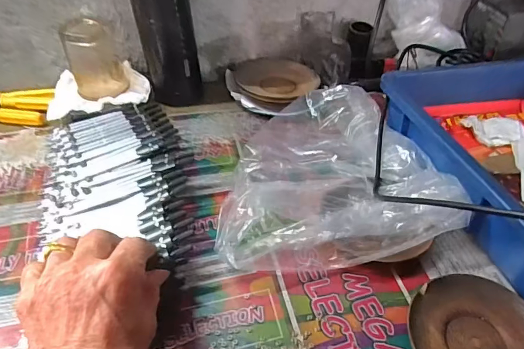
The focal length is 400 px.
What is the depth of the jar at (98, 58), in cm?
48.6
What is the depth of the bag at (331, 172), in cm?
43.4
